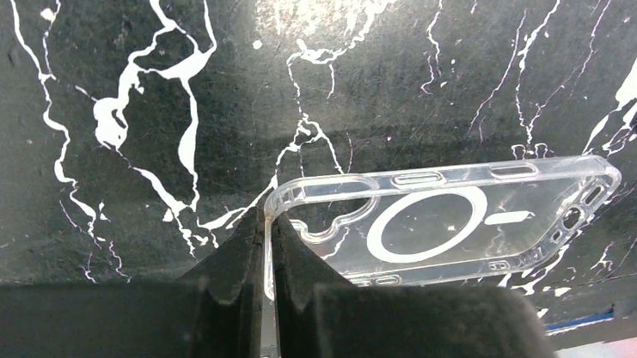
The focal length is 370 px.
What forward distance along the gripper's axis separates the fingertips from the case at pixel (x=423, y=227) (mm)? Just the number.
22
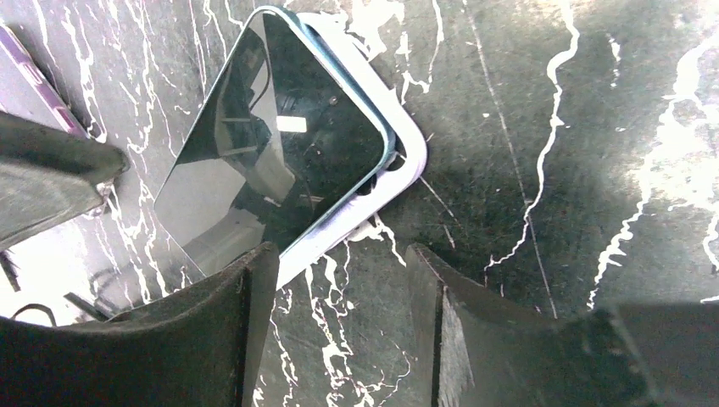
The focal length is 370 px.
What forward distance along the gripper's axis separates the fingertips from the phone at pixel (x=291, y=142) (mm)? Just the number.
30
